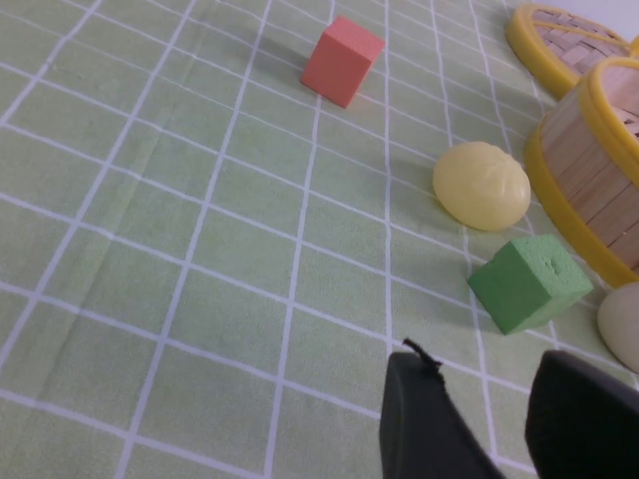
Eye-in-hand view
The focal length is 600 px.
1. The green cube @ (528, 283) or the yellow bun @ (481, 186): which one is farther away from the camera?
It's the yellow bun.
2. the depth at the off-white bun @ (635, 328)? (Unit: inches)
It's roughly 12.1in from the lens.
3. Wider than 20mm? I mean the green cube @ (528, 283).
Yes
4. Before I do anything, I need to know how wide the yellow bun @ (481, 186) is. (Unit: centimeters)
It's about 5.5cm across.
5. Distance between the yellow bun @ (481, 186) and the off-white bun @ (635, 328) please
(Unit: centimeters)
Around 10.4cm.
